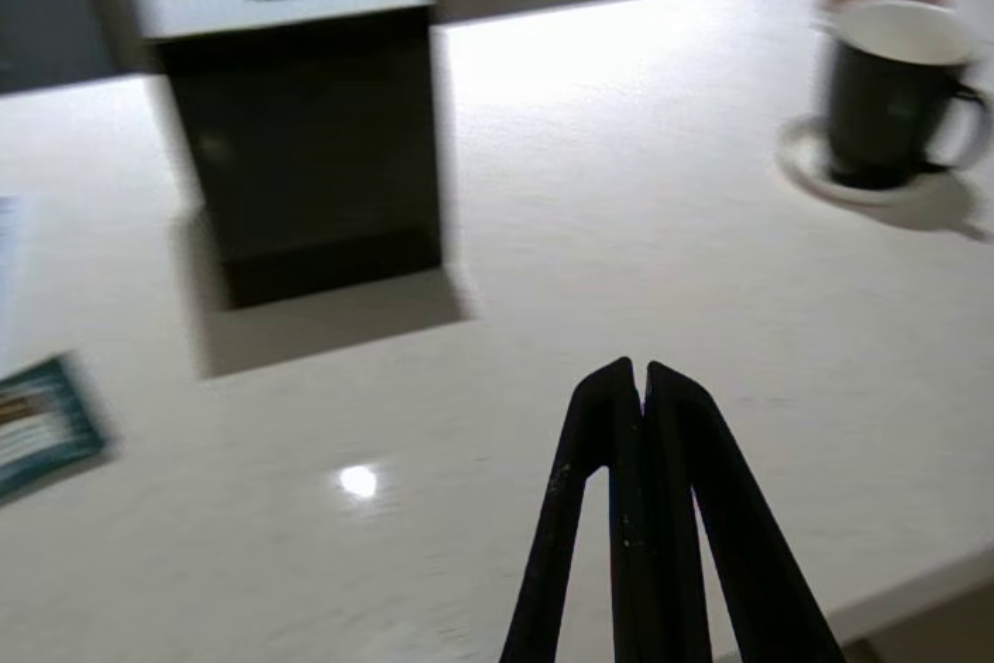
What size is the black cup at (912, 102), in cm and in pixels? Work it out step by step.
Physical size ~ 11.0 cm
Edge pixels: (912, 2), (912, 178)
Apparent size = 178 - 2 = 176 px
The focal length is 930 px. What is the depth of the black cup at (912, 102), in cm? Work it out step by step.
Distance = focal length * physical size / apparent size = 930 * 11.0 / 176 = 58.1 cm
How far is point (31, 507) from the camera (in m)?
0.42
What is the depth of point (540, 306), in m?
0.53
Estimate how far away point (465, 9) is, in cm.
173.3
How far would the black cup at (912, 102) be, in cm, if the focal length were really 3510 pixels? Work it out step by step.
Distance = focal length * physical size / apparent size = 3510 * 11.0 / 176 = 219.4 cm
